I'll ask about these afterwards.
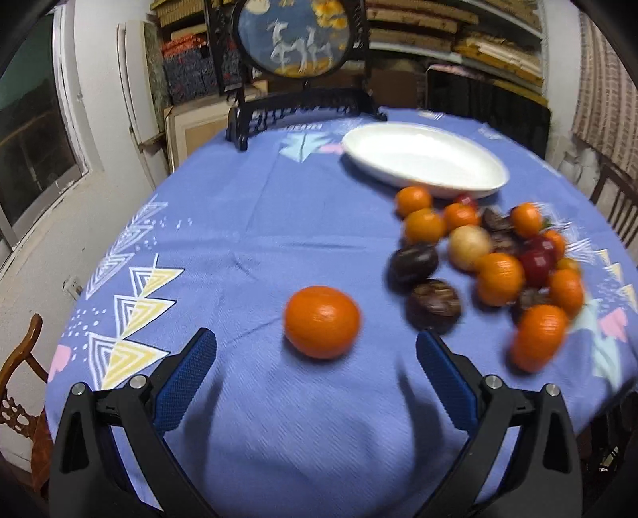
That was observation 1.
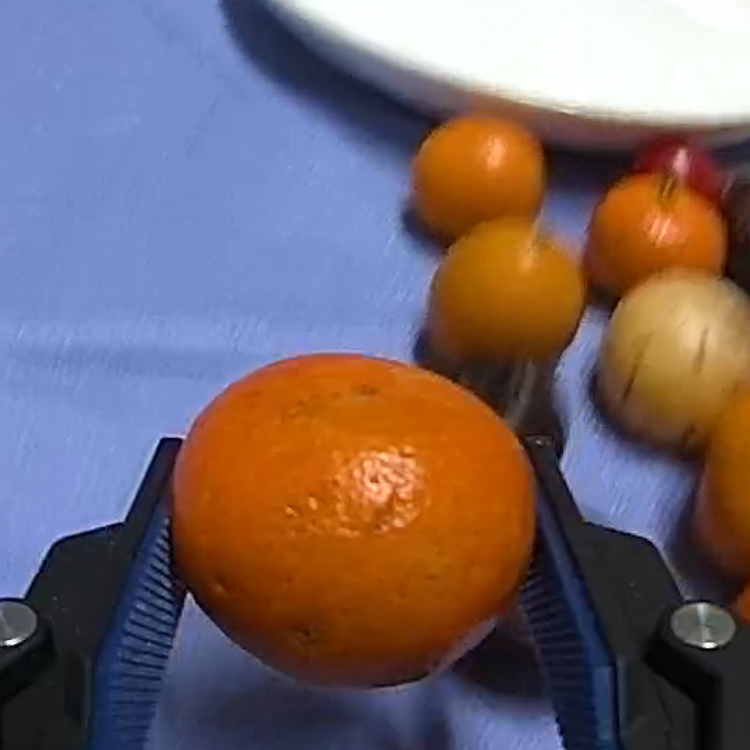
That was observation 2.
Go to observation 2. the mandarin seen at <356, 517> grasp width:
43 mm
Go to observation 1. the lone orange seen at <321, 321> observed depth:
126 mm
